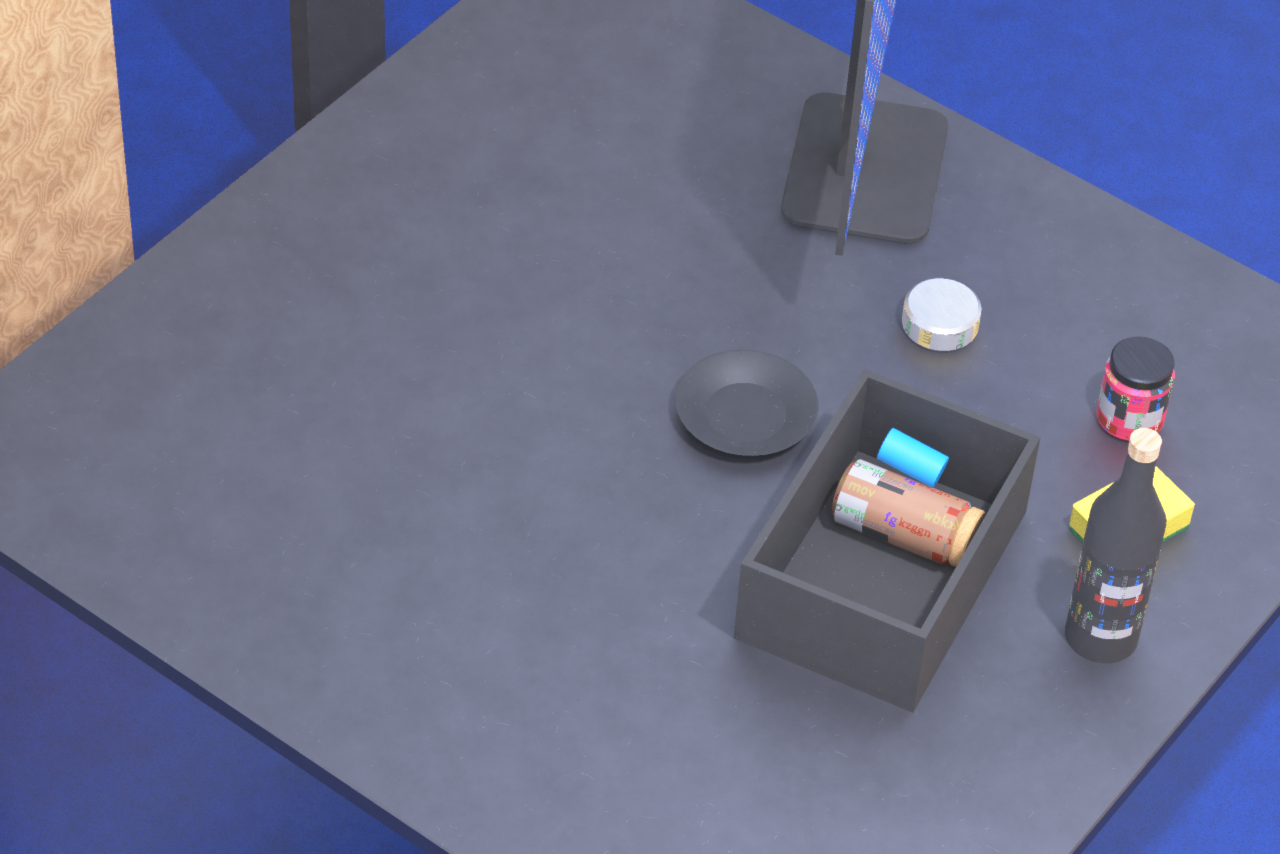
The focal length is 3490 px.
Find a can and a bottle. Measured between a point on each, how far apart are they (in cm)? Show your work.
Can: at (941, 314), depth ≈ 382.0 cm
Bottle: at (1118, 559), depth ≈ 342.8 cm
Difference in the image plane ≈ 29.0 cm
Depth difference = 382.0 - 342.8 = 39.2 cm
Straight-line distance = sqrt(difference in the image plane^2 + depth difference^2) = sqrt(29.0^2 + 39.2^2) = 48.8 cm
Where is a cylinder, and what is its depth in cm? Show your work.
Pixel: (912, 457)
Edges: (883, 442), (941, 473)
Apparent span = sqrt((941 - 883)^2 + (473 - 442)^2) = 66 px
Real span ≈ 6.8 cm
Depth = focal length * real span / apparent span = 3490 * 6.8 / 66 = 359.6 cm
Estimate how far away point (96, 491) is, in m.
3.645
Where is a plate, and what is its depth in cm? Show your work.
Pixel: (747, 402)
Edges: (676, 402), (817, 402)
Apparent span = 817 - 676 = 141 px
Real span ≈ 15.2 cm
Depth = focal length * real span / apparent span = 3490 * 15.2 / 141 = 376.2 cm
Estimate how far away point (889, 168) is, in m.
4.006
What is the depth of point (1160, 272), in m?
3.927
